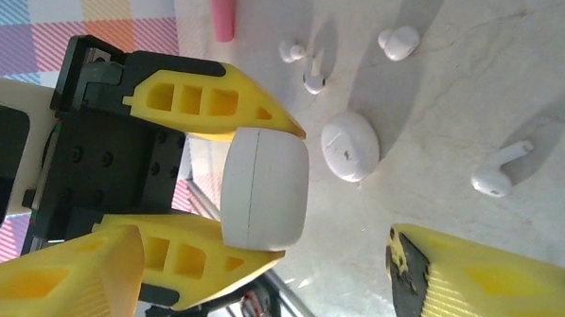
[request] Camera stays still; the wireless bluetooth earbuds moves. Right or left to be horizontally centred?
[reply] left
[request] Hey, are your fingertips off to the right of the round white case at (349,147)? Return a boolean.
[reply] false
